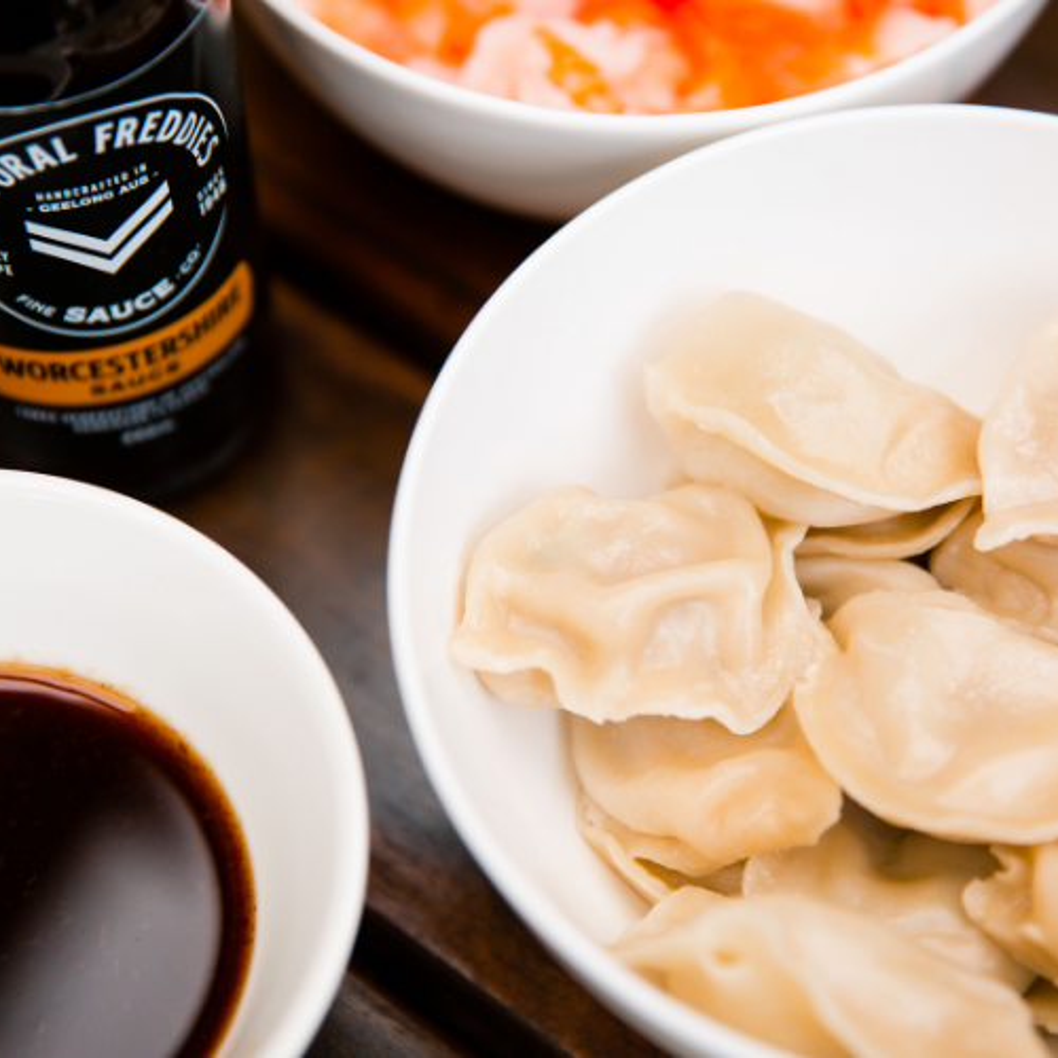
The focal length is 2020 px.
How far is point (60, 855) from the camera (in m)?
0.306
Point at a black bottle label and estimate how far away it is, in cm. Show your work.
Position in the image: (100, 250)
Endpoints: (70, 407), (130, 102)
Span in pixels = √((130 - 70)² + (407 - 102)²) = 311 px
Real span ≈ 4.9 cm
Depth = focal length · real span / span in pixels = 2020 · 4.9 / 311 = 31.8 cm
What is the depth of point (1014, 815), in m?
0.298
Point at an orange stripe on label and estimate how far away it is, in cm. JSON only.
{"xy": [123, 358], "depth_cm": 33.7}
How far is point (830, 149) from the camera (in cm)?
34.5
